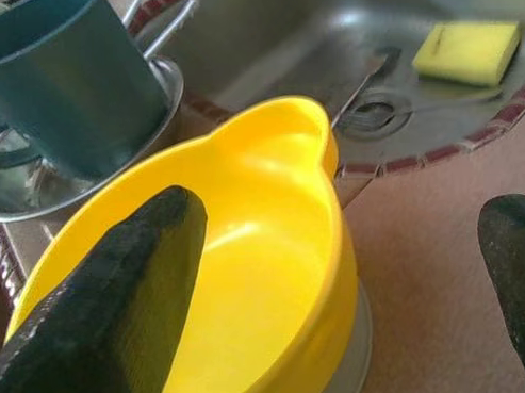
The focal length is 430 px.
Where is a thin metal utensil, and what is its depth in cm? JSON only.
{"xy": [380, 63], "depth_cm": 52.9}
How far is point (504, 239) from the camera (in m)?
0.089
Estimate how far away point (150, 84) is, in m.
0.258
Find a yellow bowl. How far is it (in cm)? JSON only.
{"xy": [255, 177], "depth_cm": 17.6}
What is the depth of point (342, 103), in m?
0.514
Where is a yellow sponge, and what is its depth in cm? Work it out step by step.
Pixel: (470, 52)
Edges: (416, 54), (512, 54)
Size in pixels = 512 - 416 = 96 px
Real size ≈ 10.0 cm
Depth = focal length × real size / size in pixels = 430 × 10.0 / 96 = 44.8 cm
